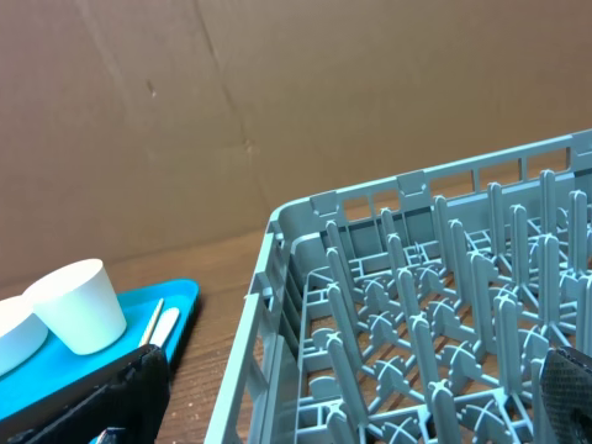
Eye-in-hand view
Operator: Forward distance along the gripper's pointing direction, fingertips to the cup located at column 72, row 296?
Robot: 253 millimeters
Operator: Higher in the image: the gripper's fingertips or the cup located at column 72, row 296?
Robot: the cup located at column 72, row 296
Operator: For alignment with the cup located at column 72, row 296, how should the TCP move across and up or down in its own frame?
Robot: 283 millimeters left / 161 millimeters down
